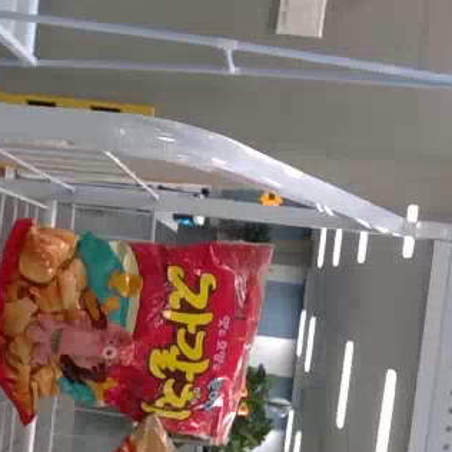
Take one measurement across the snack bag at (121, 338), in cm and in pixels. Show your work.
Actual size ≈ 13.0 cm
Edges: (114, 406), (132, 243)
Apparent size = √((132 − 114)² + (406 − 243)²) = 164 px
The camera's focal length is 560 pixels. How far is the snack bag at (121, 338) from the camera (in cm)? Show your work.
Distance = focal length × actual size / apparent size = 560 × 13.0 / 164 = 44.4 cm
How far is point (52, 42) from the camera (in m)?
1.532
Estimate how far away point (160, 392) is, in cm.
43.0
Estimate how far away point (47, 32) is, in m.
1.531
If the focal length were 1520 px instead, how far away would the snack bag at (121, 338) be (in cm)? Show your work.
Distance = focal length × actual size / apparent size = 1520 × 13.0 / 164 = 120.5 cm
